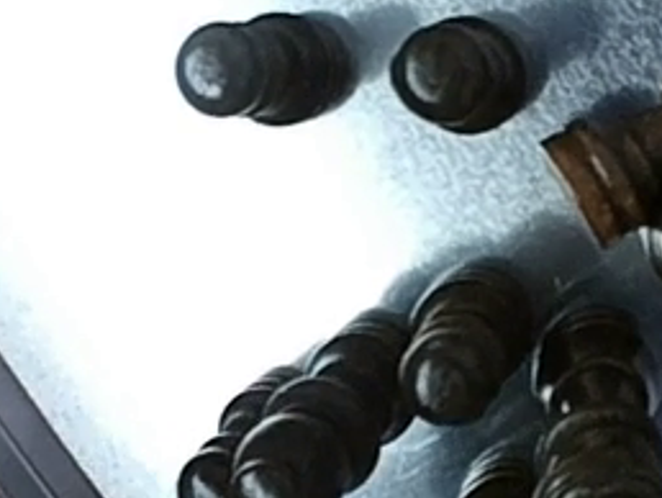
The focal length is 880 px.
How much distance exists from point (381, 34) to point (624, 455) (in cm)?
6.6

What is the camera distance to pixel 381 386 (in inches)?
4.35

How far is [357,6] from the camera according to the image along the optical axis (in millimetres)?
117

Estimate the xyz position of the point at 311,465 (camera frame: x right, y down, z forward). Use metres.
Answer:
(-0.002, 0.023, 0.091)

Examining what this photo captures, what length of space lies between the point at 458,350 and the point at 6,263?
0.082m

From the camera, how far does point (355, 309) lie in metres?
0.125

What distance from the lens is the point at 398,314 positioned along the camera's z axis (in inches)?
4.87

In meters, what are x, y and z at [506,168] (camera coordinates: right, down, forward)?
(0.023, -0.011, 0.116)

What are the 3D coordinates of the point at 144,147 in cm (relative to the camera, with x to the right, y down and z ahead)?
(-2.8, -1.5, 13.0)

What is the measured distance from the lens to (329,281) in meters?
0.125

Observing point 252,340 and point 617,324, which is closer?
point 617,324

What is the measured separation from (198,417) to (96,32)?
0.061 meters

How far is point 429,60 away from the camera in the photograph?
0.312ft

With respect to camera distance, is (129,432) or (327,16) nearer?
(327,16)

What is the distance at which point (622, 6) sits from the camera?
0.107m

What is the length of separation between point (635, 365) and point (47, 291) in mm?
92

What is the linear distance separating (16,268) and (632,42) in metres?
0.101

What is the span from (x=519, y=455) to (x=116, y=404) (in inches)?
2.55

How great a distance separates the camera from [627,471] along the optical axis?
0.248 ft

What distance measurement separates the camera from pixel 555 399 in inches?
4.07
